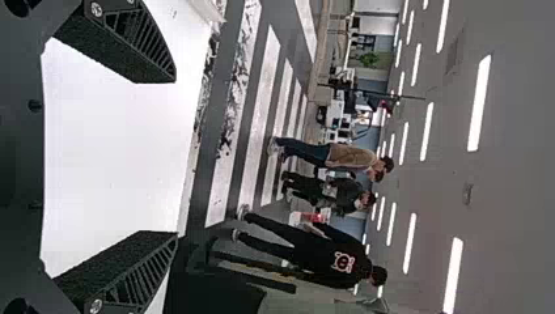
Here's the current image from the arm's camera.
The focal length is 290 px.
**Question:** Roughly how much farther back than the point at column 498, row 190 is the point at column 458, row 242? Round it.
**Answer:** 65 cm

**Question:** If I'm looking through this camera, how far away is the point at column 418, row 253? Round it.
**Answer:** 529 cm

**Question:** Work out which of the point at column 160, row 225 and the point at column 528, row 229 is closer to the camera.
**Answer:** the point at column 160, row 225

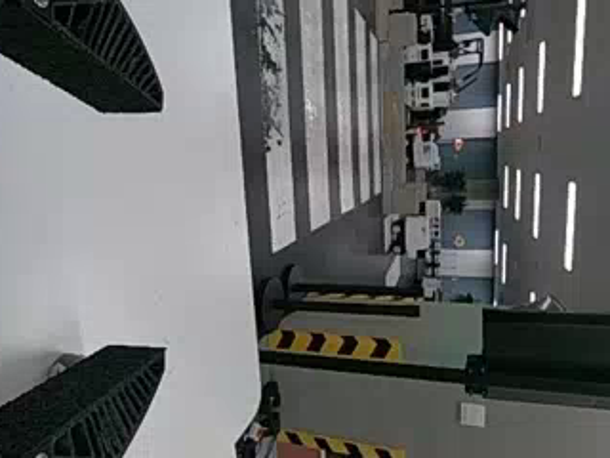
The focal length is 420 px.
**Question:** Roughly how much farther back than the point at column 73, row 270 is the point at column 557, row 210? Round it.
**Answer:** 596 cm

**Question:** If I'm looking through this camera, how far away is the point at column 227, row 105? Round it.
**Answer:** 60 cm

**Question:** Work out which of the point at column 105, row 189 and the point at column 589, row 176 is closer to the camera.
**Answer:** the point at column 105, row 189

